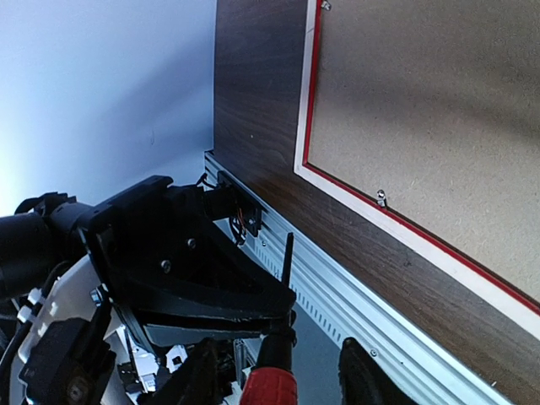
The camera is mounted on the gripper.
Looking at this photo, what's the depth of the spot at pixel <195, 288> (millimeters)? 124 mm.
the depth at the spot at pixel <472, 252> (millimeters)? 183 mm.
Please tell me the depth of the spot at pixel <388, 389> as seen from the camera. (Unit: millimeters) 58 mm.
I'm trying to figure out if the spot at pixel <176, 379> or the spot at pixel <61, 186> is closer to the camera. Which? The spot at pixel <176, 379>.
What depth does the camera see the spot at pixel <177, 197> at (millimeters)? 156 mm.
